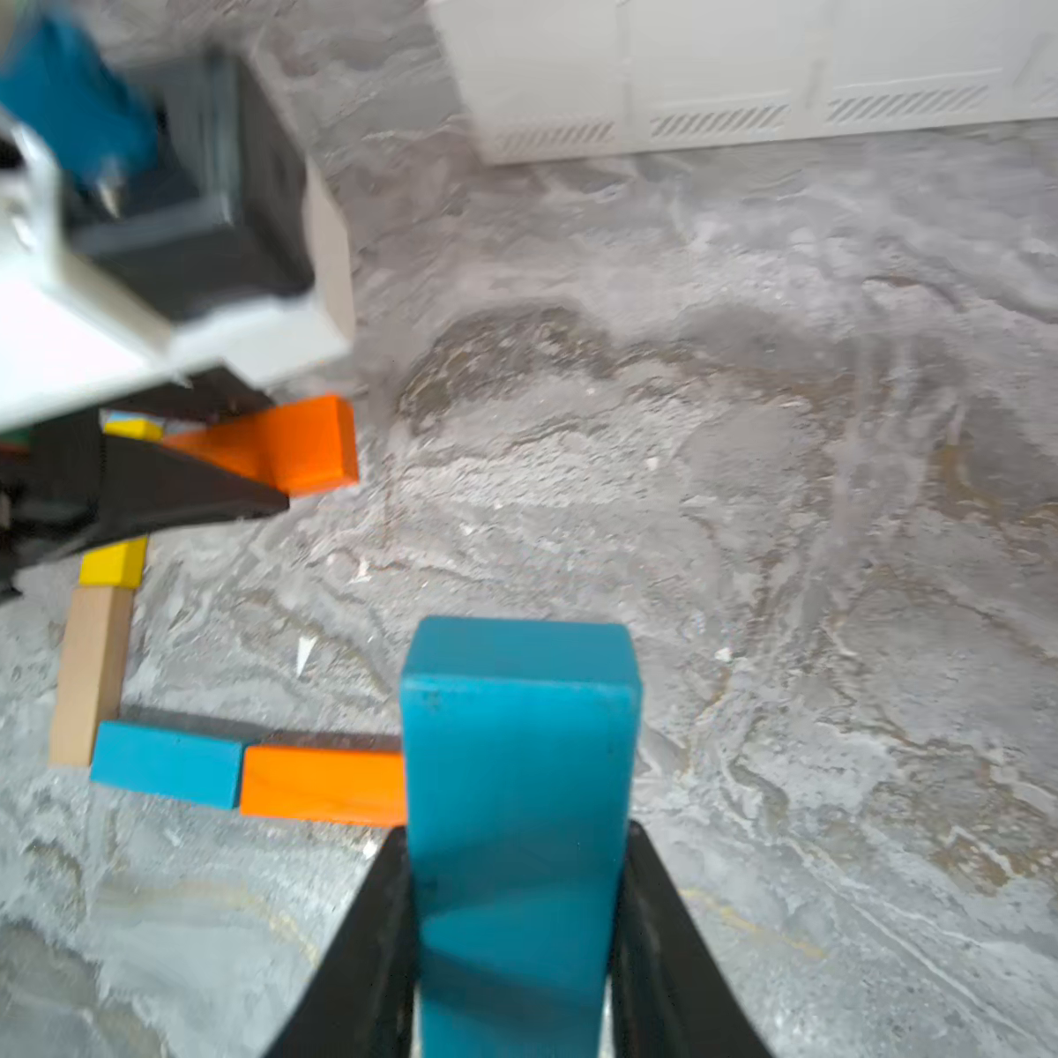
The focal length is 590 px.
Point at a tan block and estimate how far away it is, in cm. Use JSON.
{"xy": [101, 607], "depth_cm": 33.0}
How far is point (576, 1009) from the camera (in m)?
0.086
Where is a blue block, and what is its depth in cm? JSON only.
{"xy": [518, 696], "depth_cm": 7.0}
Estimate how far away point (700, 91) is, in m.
0.271
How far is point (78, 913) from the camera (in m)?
0.313
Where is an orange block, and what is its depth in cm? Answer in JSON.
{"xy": [295, 784], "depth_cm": 28.2}
